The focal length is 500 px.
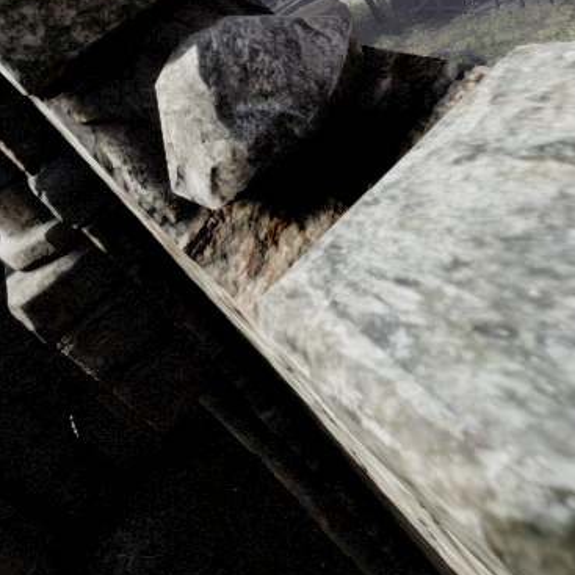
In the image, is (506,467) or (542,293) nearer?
(506,467)

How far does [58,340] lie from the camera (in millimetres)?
2612

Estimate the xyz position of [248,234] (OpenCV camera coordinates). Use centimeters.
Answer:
(-11, -14, 131)

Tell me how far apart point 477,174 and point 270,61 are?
58 centimetres

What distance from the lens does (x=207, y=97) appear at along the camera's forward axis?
1.17 meters

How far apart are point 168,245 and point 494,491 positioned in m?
1.48

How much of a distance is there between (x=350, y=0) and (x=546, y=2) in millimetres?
23105

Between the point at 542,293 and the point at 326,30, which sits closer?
the point at 542,293

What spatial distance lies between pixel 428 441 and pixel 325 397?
294 millimetres

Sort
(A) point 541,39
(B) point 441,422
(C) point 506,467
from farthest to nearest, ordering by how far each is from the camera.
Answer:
(A) point 541,39 → (B) point 441,422 → (C) point 506,467

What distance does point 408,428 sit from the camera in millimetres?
651

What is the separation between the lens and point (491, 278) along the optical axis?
0.72 metres

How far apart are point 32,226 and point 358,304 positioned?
221 centimetres

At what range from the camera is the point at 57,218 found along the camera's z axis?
2423mm

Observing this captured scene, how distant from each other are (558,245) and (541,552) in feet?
1.20

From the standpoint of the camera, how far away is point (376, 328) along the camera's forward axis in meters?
0.76

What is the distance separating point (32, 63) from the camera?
1321 mm

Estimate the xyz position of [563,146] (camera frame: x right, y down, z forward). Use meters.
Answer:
(0.43, -0.23, 0.80)

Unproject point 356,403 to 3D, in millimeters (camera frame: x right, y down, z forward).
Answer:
(91, 153, 734)

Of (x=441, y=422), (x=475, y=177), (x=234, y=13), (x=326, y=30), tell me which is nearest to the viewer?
(x=441, y=422)

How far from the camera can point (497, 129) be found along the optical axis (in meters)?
0.91

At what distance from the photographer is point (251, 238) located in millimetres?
1296

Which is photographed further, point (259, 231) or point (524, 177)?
point (259, 231)
